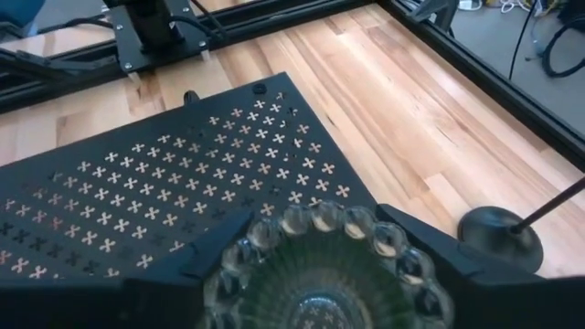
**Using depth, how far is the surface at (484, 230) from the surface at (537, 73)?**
Somewhere around 1.874 m.

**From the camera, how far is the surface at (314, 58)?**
Maybe 0.439 m.

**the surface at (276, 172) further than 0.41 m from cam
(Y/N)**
N

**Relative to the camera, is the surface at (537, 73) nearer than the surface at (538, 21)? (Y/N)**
Y

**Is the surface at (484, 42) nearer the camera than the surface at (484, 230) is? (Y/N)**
N

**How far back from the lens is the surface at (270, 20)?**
0.472 m.

